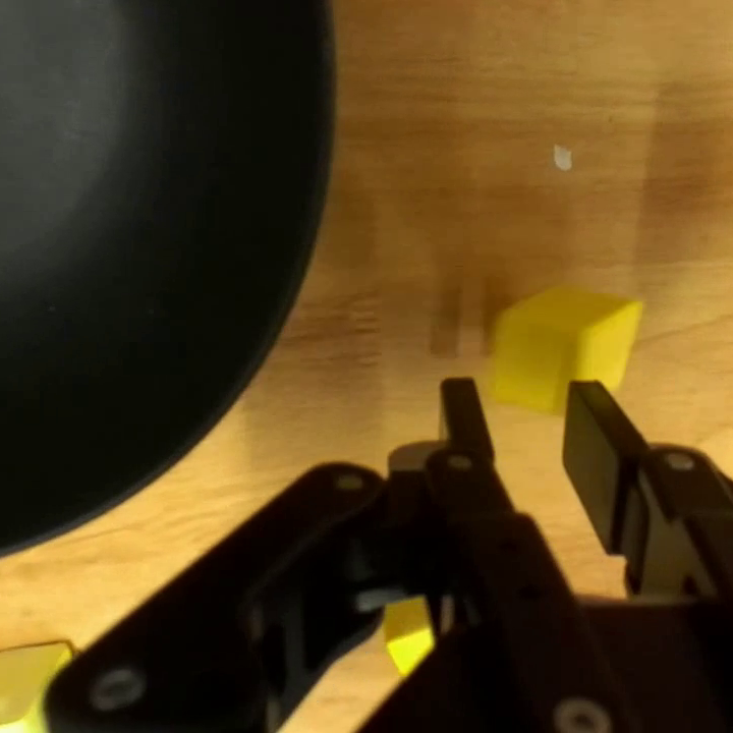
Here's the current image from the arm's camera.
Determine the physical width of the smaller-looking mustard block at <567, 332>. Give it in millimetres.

Best guess: 33 millimetres.

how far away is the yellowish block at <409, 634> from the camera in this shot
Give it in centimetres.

Somewhere near 22.2 centimetres.

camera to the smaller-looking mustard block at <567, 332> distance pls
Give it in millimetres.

Close to 170 millimetres.

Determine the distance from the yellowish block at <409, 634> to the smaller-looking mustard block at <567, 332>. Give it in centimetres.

approx 10.8 centimetres

